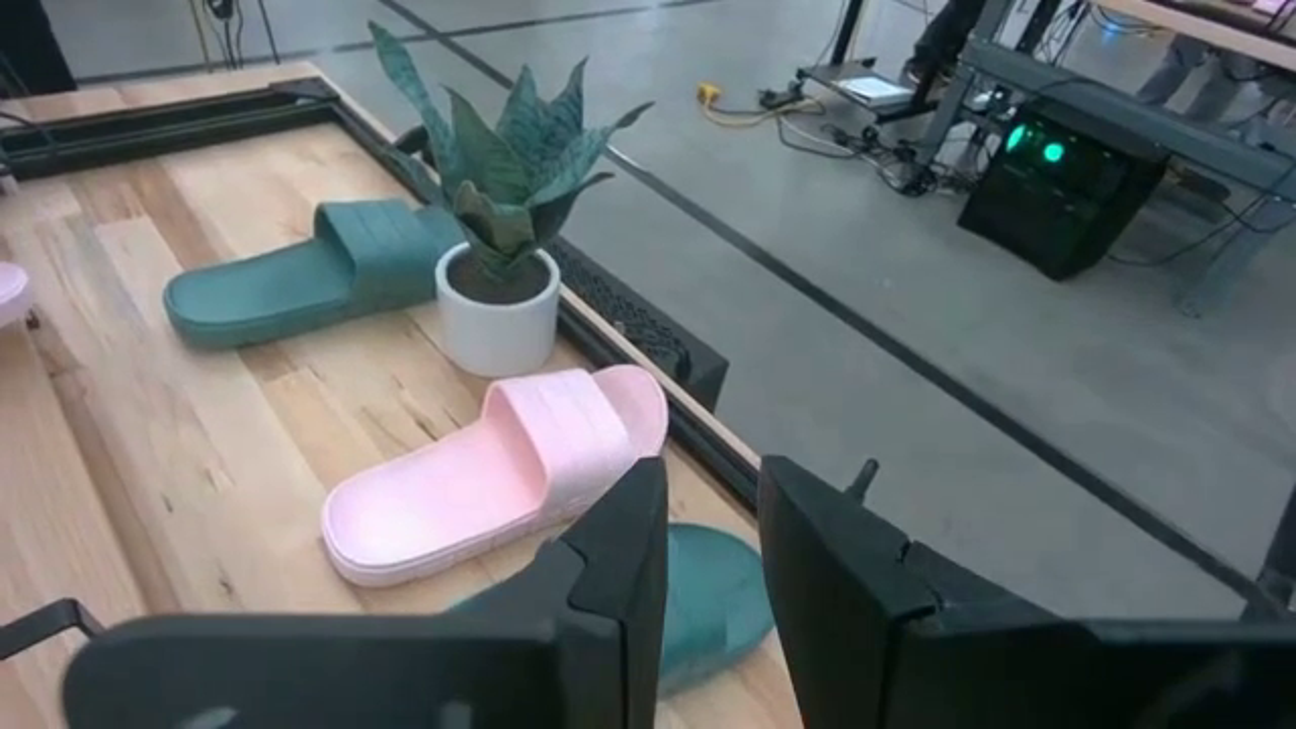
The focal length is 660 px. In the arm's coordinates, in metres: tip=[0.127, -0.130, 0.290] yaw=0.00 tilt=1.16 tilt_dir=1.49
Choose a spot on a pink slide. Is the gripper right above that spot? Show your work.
Pink slide: pixel (515, 474)
Going straight down, the gripper lands: below the picture
Error right in the picture: about -0.050 m
Error up in the picture: about 0.196 m
Picture right, in the arm's axes = (cos(yaw), sin(yaw)) = (cos(0.00), sin(0.00)) = (1.000, 0.000)
Picture up, in the arm's axes = (-sin(yaw), cos(yaw)) = (0.000, 1.000)
Move = error right * picture right + error up * picture up = -0.050 * (1.000, 0.000) + 0.196 * (0.000, 1.000) = (-0.050, 0.196) m
Target = tip + move = (0.127, -0.130) + (-0.050, 0.196) = (0.077, 0.066) m
Length of the move = sqrt((-0.050)^2 + 0.196^2) = 0.202 m
Lined up (within 0.02 m)? 0.202 >= 0.02, so no
